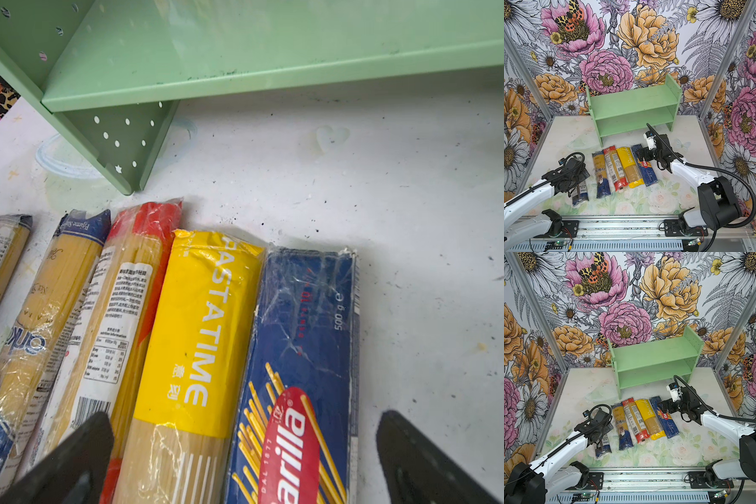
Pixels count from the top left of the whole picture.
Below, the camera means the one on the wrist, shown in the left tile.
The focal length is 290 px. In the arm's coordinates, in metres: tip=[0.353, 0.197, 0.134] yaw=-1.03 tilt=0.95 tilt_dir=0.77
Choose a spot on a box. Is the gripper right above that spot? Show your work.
Box: at (308, 325)
Where the gripper would land: (285, 419)
Offset right in the image: about 0.019 m
Offset up in the image: about 0.051 m
Image right, in the arm's axes = (cos(yaw), sin(yaw)) = (cos(-1.03), sin(-1.03)) = (0.515, -0.857)
Image up, in the arm's axes = (-sin(yaw), cos(yaw)) = (0.857, 0.515)
Move = offset right * image right + offset up * image up = 0.019 * (0.515, -0.857) + 0.051 * (0.857, 0.515) = (0.053, 0.010) m
Goal = tip + move = (0.353, 0.197) + (0.053, 0.010) = (0.406, 0.207) m
Length of the move = sqrt(0.053^2 + 0.010^2) = 0.054 m
Lined up (within 0.02 m)? 0.054 >= 0.02, so no
